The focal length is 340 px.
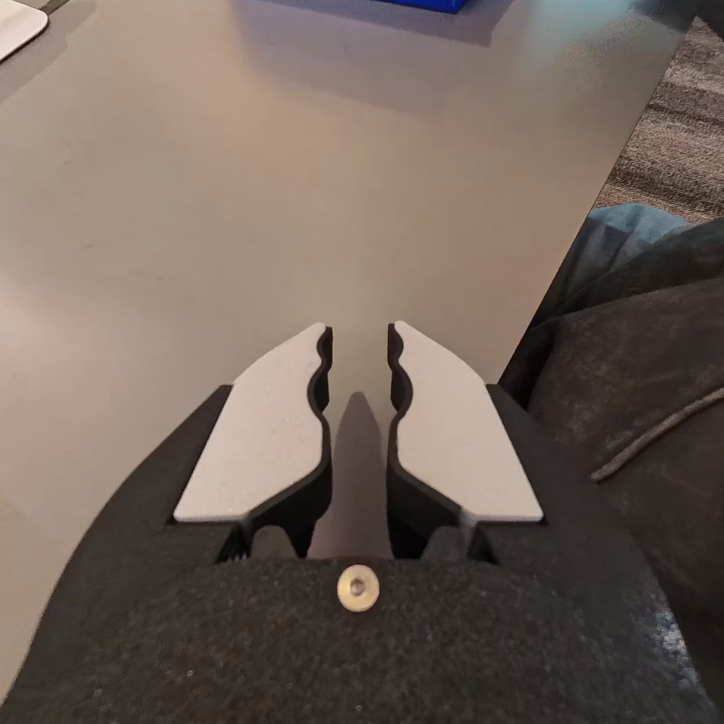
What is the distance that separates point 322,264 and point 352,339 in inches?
2.13

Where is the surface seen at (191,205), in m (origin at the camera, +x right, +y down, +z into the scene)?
(-0.119, -0.110, 0.235)

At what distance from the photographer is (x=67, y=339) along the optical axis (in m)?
0.209

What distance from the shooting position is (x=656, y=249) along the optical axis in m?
0.252

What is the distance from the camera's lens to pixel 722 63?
1100 millimetres

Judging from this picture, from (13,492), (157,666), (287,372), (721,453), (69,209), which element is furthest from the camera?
(69,209)

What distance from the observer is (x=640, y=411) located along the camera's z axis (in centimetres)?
16.3

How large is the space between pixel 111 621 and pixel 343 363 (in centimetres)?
13.9

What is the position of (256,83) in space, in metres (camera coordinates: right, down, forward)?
(-0.088, -0.231, 0.273)

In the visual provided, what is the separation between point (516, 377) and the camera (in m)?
0.236

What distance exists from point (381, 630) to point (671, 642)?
0.040m

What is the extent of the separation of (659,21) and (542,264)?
232 millimetres

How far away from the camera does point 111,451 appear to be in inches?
7.12

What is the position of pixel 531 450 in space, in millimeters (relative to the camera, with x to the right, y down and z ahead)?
(37, 19, 75)

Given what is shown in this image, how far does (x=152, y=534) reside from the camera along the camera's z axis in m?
0.060

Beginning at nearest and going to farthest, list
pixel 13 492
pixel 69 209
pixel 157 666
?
pixel 157 666, pixel 13 492, pixel 69 209

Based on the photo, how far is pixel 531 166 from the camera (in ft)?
0.686

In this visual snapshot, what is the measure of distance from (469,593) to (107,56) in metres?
0.492

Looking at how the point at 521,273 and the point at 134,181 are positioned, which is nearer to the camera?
the point at 521,273

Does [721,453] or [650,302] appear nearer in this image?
[721,453]

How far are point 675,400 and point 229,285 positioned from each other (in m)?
0.240

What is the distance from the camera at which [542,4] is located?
0.261 metres

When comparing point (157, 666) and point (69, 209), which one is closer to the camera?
point (157, 666)
